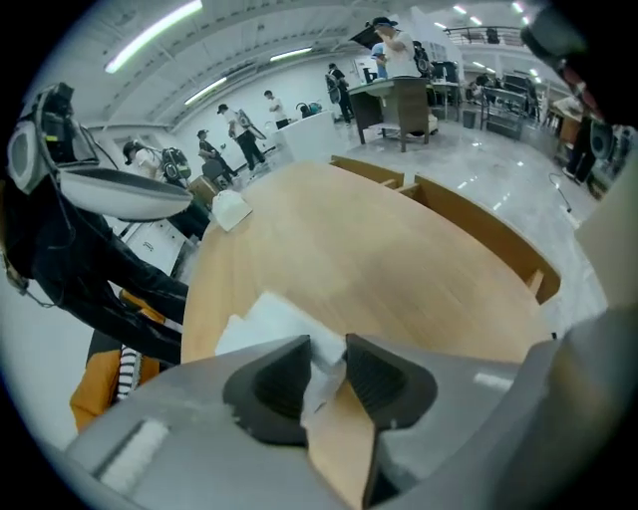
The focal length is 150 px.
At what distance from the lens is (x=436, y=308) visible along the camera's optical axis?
11.9cm

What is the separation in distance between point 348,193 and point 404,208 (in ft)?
0.368

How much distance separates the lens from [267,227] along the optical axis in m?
0.298

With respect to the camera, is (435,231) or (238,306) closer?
(435,231)

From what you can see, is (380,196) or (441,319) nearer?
(441,319)

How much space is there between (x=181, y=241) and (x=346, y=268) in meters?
2.362

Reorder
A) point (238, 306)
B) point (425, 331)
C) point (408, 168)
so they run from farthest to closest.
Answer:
point (408, 168)
point (238, 306)
point (425, 331)

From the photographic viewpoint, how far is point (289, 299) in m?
0.180

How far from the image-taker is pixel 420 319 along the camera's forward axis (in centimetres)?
12.0

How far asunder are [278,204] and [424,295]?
1.129 feet

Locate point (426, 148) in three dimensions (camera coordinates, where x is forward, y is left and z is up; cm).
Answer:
(116.4, -107.5, 114.5)

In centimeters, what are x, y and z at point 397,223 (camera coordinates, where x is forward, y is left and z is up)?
(19.3, -10.4, 4.9)

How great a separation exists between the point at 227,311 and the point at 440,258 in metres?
0.295

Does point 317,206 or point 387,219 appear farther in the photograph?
point 317,206

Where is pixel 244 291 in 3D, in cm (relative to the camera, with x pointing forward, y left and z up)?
(21.4, 11.9, -5.0)

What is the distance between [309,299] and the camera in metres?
0.171

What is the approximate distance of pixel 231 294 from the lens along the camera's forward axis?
0.220m

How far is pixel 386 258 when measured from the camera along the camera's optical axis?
169mm

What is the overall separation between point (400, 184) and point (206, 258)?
1.716 feet

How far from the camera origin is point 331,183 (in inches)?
12.64

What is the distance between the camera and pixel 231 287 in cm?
23.0

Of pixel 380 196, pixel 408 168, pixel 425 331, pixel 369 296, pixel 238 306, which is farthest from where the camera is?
pixel 408 168

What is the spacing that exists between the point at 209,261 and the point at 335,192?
12.91 inches
